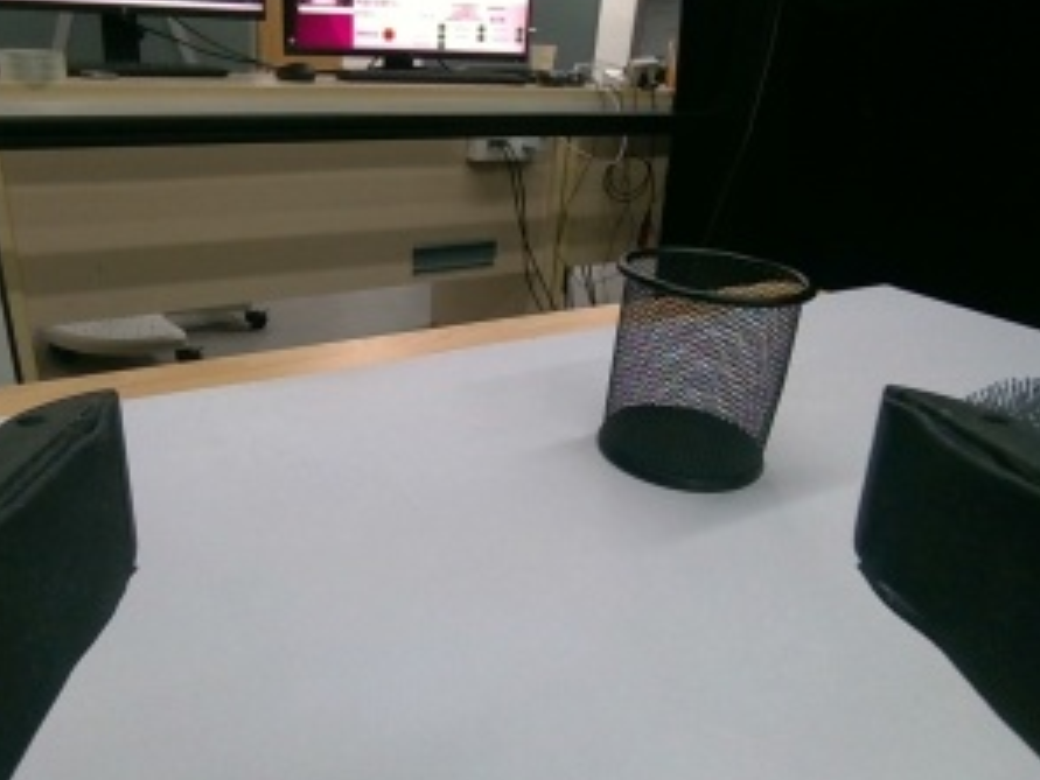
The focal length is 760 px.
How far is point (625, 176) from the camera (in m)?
1.810
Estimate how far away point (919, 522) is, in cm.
8.1
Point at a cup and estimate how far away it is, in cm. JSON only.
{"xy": [712, 302], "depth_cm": 32.4}
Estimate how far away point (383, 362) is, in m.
0.501
